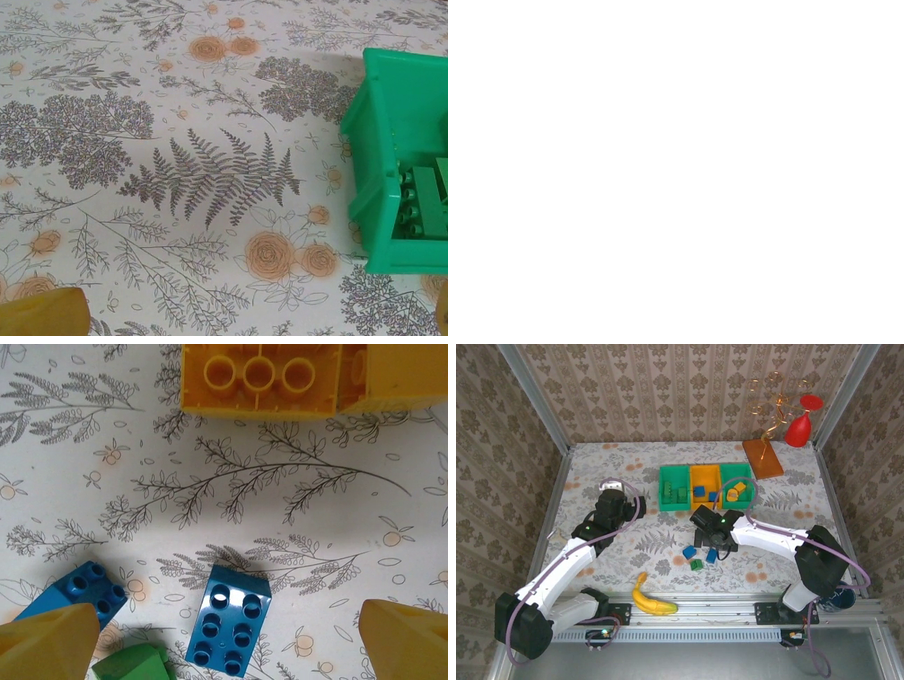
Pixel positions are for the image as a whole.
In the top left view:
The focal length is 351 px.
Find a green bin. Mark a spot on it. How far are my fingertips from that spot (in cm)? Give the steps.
Where the fingertips would meet: pixel (262, 302), depth ≈ 9.4 cm
Green bin: pixel (387, 200), depth ≈ 23.5 cm
Forward = object depth − fingertip depth = 23.5 − 9.4 = 14.1 cm
Right of the fingertips ≈ 8.7 cm
Down from the fingertips ≈ -1.6 cm
Straight-line distance = √(forward² + right² + down²) = √(14.1² + 8.7² + (-1.6)²) = 16.6 cm
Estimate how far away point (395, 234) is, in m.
0.30
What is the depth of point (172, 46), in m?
0.39
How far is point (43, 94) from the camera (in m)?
0.34
